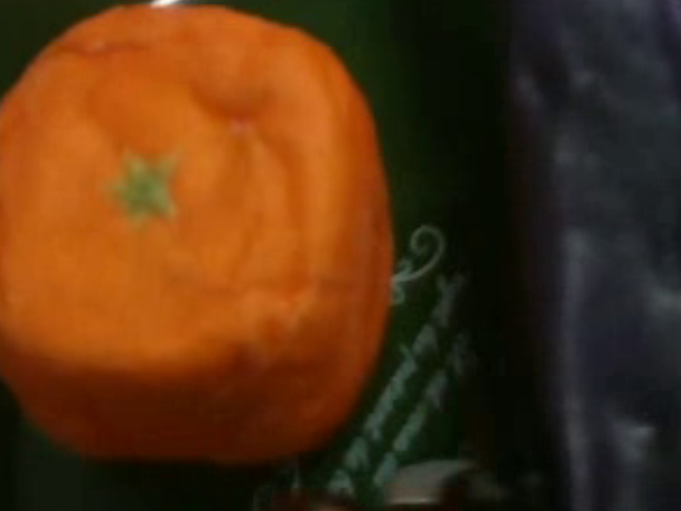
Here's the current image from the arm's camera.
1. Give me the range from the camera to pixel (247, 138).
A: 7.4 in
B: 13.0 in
A
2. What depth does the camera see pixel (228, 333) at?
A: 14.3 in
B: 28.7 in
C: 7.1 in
C
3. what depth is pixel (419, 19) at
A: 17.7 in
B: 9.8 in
B
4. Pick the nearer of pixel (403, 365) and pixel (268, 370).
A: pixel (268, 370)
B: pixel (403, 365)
A
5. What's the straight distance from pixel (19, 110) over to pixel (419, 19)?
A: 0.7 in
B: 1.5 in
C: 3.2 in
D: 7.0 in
C
